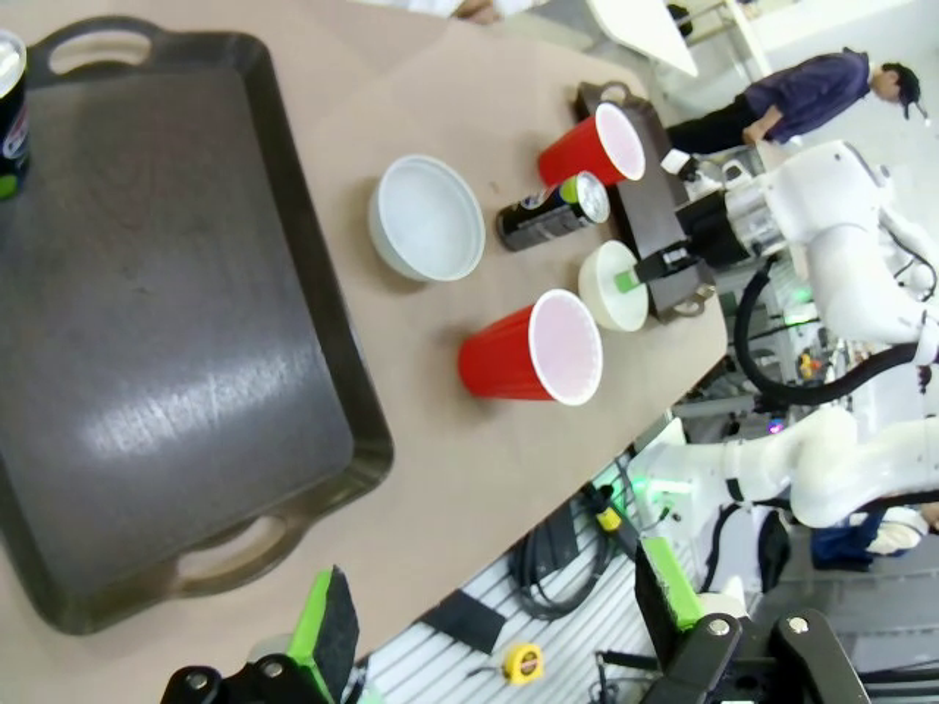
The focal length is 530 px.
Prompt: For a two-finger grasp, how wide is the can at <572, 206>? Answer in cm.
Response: roughly 4.7 cm

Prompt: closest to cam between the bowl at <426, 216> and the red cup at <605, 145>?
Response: The bowl is closer.

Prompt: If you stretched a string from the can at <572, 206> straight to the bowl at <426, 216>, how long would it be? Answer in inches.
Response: Approximately 5.4 in.

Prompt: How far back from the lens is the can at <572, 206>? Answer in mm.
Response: Approximately 481 mm.

